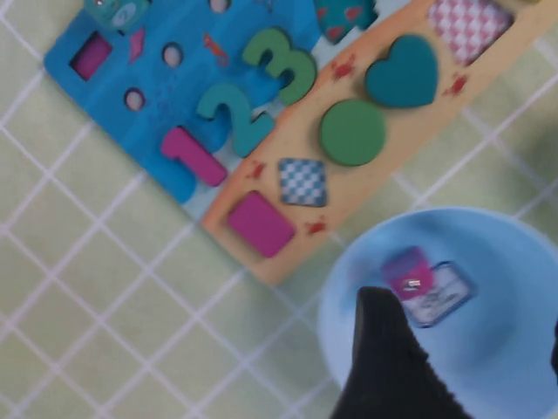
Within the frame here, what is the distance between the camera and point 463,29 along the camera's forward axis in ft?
0.890

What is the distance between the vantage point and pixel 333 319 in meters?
0.270

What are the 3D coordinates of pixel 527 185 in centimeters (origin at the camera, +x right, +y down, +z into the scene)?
(12.8, -1.5, 27.7)

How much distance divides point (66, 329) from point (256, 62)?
204 millimetres

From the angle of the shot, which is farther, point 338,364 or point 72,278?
point 72,278

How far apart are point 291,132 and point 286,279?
85mm

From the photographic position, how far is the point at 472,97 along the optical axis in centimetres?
27.5

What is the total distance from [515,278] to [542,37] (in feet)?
0.398

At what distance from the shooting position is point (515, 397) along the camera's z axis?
266 millimetres

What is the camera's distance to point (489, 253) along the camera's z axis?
27.8 centimetres

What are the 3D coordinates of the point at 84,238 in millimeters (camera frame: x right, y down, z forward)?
(-120, 14, 326)

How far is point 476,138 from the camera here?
0.278 metres

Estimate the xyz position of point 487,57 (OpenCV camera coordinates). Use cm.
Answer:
(10.5, -8.0, 27.1)

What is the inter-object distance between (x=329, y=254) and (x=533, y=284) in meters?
0.104

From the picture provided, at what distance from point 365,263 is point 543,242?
89 millimetres

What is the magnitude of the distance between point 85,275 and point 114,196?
2.13 inches

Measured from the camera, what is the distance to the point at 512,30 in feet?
0.877

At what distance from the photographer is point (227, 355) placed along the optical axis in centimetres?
32.2

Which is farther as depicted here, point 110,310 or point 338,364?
point 110,310

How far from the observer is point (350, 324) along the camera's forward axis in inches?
11.49
